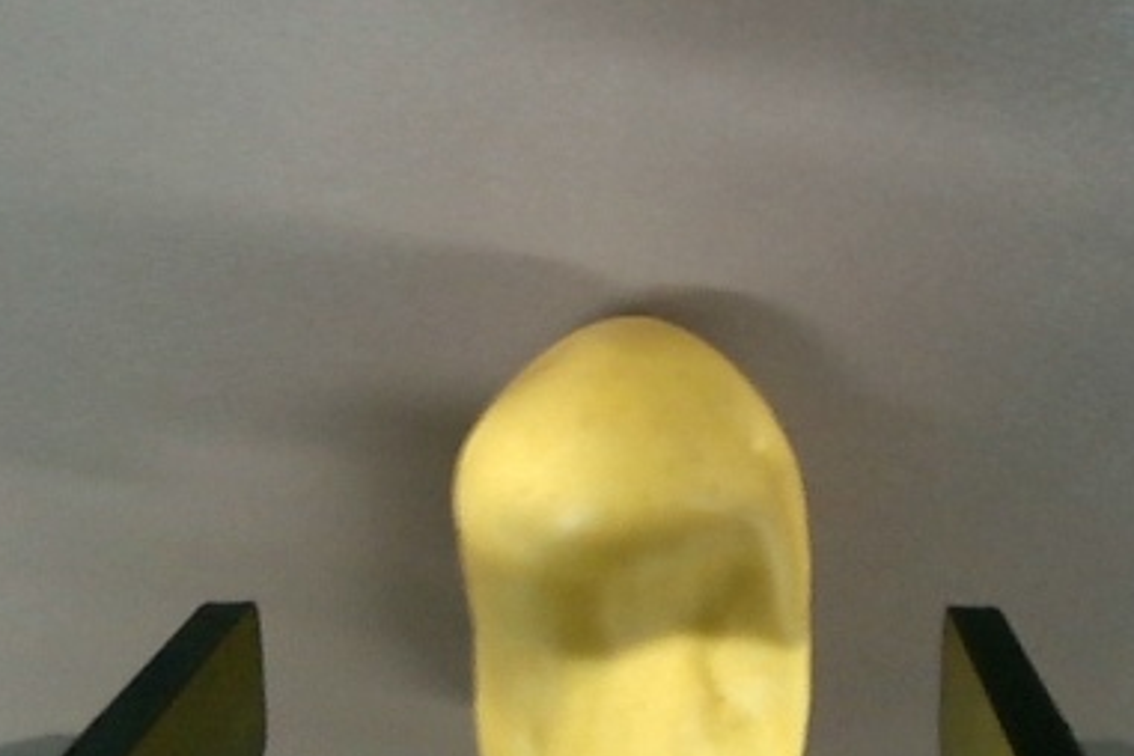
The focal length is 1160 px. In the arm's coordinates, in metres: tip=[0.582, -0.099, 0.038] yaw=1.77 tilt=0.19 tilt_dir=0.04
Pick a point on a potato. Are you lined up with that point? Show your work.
Potato: pixel (629, 635)
Going straight down, the gripper lands at: (603, 680)
Offset right in the image ~ 0.005 m
Offset up in the image ~ 0.021 m
Image right, in the arm's axes = (cos(yaw), sin(yaw)) = (cos(1.77), sin(1.77)) = (-0.198, 0.980)
Image up, in the arm's axes = (-sin(yaw), cos(yaw)) = (-0.980, -0.198)
Move = offset right * image right + offset up * image up = 0.005 * (-0.198, 0.980) + 0.021 * (-0.980, -0.198) = (-0.022, 0.001) m
Goal = tip + move = (0.582, -0.099) + (-0.022, 0.001) = (0.560, -0.098) m
Length of the move = sqrt((-0.022)**2 + 0.001**2) = 0.022 m
Lined up (within 0.02 m)? 0.022 >= 0.02, so no
